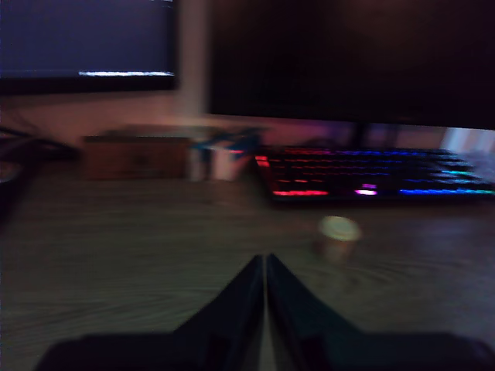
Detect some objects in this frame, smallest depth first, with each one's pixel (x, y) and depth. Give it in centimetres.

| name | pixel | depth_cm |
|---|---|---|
| black computer monitor | [48, 46] | 38.1 |
| black backlit keyboard | [295, 173] | 48.1 |
| brown wooden box | [107, 157] | 48.3 |
| black computer monitor | [431, 62] | 48.3 |

